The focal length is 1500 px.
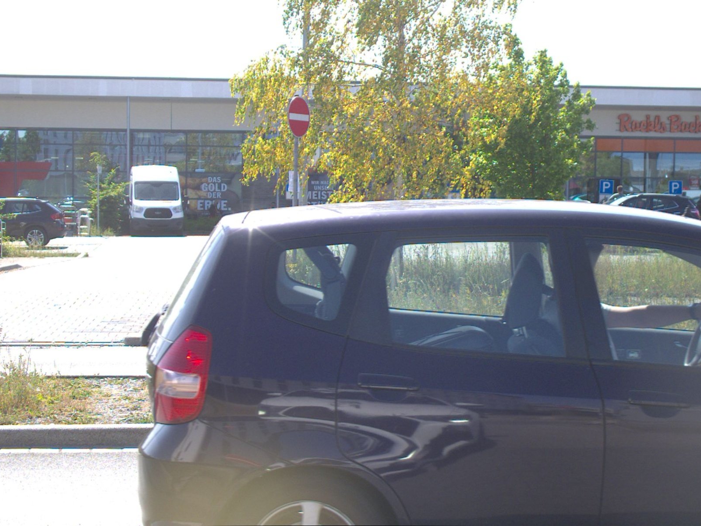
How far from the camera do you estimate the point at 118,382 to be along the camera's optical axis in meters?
5.11

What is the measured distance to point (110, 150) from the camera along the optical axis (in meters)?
67.9

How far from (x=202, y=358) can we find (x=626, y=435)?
4.76 feet

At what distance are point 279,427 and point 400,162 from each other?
1757 centimetres

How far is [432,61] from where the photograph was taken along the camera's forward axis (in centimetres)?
2239

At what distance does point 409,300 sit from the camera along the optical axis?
5.18 meters

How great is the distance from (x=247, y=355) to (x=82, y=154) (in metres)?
62.9

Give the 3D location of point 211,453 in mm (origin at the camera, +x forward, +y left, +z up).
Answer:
(5087, 472, -642)

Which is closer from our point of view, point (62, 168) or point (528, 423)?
point (528, 423)

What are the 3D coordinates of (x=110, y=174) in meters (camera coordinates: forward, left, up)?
(67.97, 10.88, 4.01)

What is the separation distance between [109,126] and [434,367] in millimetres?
63974

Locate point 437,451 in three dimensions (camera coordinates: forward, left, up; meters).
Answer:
(5.05, -0.29, -0.63)

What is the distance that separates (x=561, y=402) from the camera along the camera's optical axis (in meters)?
5.11

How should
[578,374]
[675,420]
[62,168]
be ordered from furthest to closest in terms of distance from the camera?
[62,168] → [578,374] → [675,420]

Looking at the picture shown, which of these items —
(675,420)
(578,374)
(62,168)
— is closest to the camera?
(675,420)

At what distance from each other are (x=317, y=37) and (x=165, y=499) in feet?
65.0

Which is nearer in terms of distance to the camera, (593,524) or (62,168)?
(593,524)

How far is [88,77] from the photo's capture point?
6318 centimetres

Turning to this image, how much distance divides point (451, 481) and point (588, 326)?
1264 mm

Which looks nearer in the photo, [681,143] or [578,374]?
[578,374]

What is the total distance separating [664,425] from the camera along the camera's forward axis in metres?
5.10

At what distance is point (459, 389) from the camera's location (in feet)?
16.5

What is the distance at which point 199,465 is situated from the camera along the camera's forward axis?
16.6 feet
